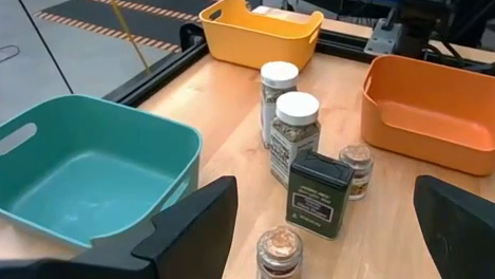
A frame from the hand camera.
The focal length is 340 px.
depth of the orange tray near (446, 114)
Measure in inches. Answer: The depth is 21.0 inches.
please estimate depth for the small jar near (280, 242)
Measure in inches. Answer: 11.2 inches.
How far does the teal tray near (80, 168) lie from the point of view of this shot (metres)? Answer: 0.407 metres or so.
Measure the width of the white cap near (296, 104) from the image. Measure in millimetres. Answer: 44 millimetres wide.
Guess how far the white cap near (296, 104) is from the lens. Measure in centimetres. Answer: It's 37.1 centimetres away.
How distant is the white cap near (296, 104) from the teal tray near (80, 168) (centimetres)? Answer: My estimate is 27.0 centimetres.
